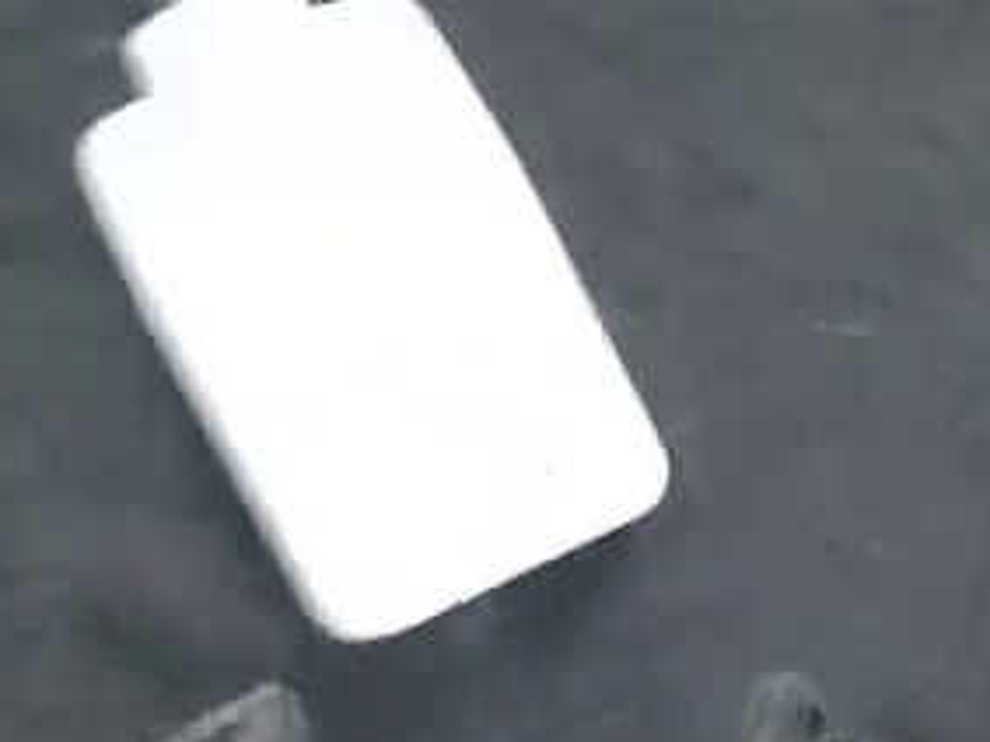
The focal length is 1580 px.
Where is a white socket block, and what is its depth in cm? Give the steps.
Pixel: (369, 299)
Opposite edges: (95, 215), (445, 40)
Size in pixels = √((445 - 95)² + (215 - 40)²) = 391 px
Physical size ≈ 3.5 cm
Distance = focal length · physical size / size in pixels = 1580 · 3.5 / 391 = 14.1 cm
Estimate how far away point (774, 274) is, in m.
0.15
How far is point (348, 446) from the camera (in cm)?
13.8
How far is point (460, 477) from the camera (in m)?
0.14
